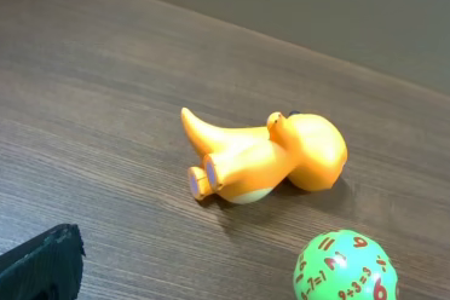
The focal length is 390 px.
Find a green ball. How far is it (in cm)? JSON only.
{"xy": [346, 280], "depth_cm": 22.5}
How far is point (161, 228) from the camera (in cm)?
28.7
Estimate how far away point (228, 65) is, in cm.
51.7
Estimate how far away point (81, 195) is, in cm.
29.1
